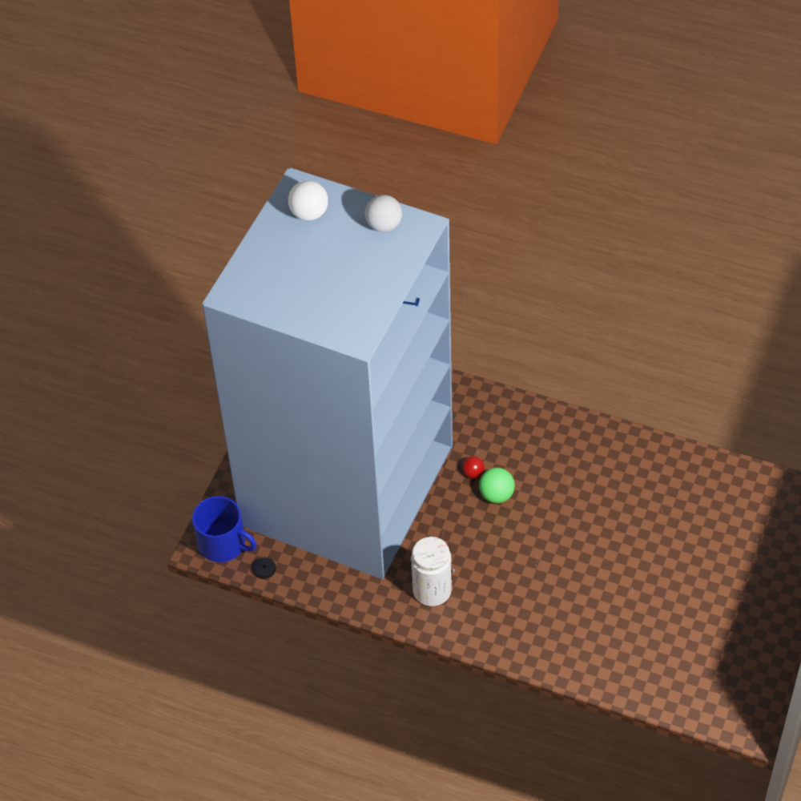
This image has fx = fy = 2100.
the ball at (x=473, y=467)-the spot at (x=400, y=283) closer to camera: the spot at (x=400, y=283)
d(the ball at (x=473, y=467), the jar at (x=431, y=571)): 0.3 meters
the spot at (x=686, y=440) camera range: 4.1 meters
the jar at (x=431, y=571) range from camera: 3.8 meters
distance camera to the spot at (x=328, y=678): 4.6 meters
